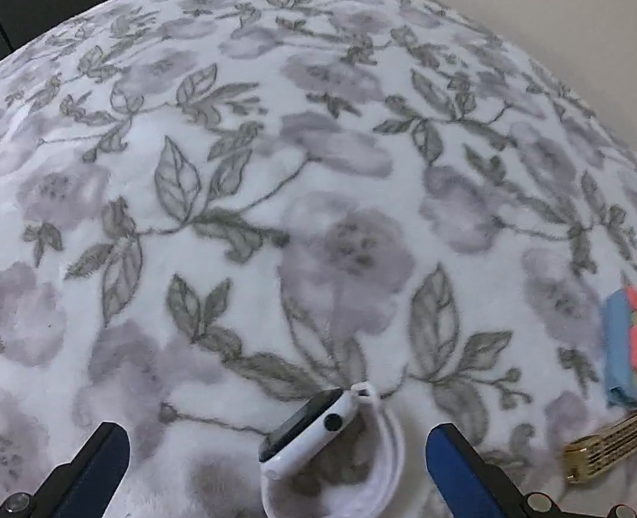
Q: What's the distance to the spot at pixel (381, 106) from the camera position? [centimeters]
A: 22.6
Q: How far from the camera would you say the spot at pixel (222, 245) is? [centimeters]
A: 16.3
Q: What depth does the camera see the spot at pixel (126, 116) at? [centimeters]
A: 20.6
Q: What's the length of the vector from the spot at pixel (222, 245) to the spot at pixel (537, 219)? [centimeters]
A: 18.6
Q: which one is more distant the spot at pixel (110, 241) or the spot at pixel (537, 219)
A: spot at pixel (537, 219)
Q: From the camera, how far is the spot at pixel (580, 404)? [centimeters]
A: 14.4
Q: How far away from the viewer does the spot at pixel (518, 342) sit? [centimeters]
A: 15.6
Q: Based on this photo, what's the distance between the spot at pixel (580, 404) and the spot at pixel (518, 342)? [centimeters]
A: 5.5
